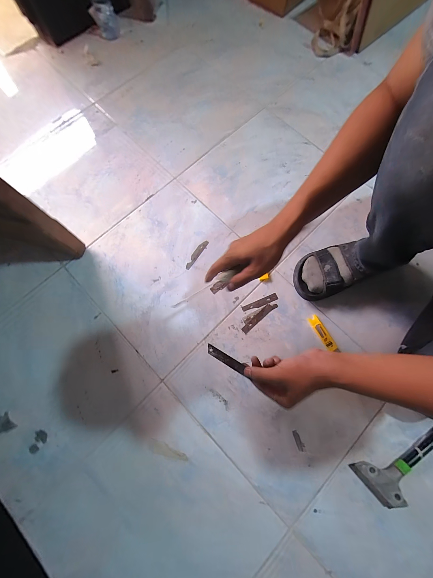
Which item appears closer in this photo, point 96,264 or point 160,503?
point 160,503

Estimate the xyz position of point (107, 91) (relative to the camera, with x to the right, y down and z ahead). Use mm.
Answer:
(-363, -657, 723)

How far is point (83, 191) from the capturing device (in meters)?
0.618

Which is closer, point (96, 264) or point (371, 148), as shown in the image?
point (371, 148)

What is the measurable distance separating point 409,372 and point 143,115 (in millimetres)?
898

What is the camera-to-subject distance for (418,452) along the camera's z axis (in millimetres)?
459

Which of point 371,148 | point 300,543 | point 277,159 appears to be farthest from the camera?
point 277,159

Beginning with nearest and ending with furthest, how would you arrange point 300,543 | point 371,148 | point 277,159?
point 371,148
point 300,543
point 277,159

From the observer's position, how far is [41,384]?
501 mm

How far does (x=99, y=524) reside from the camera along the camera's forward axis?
437 mm

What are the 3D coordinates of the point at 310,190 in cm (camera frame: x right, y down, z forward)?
(14.1, -14.8, 32.6)

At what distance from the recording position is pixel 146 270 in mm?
572

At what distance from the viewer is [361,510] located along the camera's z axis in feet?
1.463

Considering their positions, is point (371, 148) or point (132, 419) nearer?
point (371, 148)

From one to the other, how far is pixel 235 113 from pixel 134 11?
1.748 ft

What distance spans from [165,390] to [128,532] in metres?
0.269

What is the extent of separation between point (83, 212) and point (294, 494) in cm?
85.0

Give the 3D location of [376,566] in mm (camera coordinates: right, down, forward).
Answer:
(315, 546, 427)

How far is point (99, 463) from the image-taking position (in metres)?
0.464

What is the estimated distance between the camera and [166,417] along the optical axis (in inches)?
19.21

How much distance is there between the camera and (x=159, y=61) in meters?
0.705

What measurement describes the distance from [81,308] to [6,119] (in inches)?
25.18

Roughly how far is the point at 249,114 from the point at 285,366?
77.6 cm
